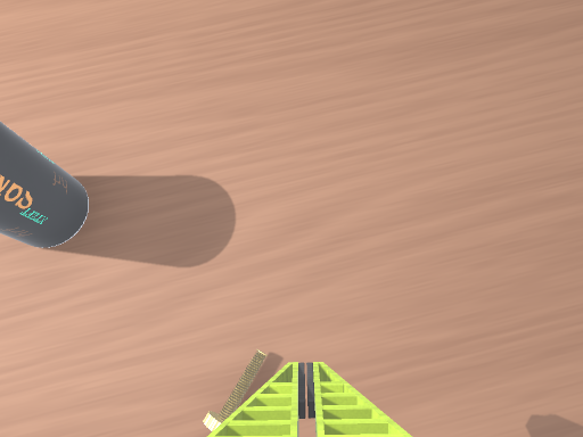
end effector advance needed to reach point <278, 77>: 22.1 cm.
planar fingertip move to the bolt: Left by 3.8 cm, then down by 7.8 cm.
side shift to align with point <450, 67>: Right by 10.9 cm.
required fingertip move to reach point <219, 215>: Left by 5.6 cm, then up by 0.8 cm, then forward by 16.3 cm.
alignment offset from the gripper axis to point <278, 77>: Left by 1.8 cm, then up by 9.8 cm.
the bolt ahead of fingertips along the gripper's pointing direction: 9.1 cm.
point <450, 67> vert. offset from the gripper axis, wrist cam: Up by 10.5 cm.
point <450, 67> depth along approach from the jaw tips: 22.2 cm.
